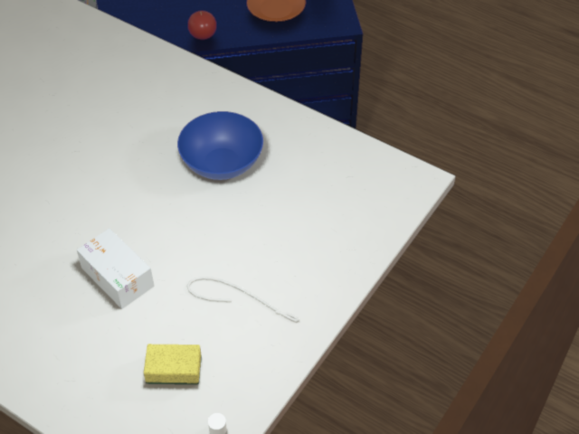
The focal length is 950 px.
Query: Which one is more in the foreground, the box at 116,268 or the bowl at 220,145?
A: the box
B: the bowl
Result: A: the box
Query: Which one is more in the foreground, the cylinder at 217,424 or the point at 356,357?
A: the point at 356,357
B: the cylinder at 217,424
Result: B: the cylinder at 217,424
Query: Which one is more in the foreground, the point at 282,427 or the point at 200,161?
A: the point at 282,427
B: the point at 200,161
Result: B: the point at 200,161
Query: Which one is more in the foreground, the point at 255,102 or the point at 248,71?
A: the point at 248,71
B: the point at 255,102
Result: B: the point at 255,102
Query: Which one is more in the foreground, the point at 2,4 or the point at 103,236?
A: the point at 103,236
B: the point at 2,4
Result: A: the point at 103,236
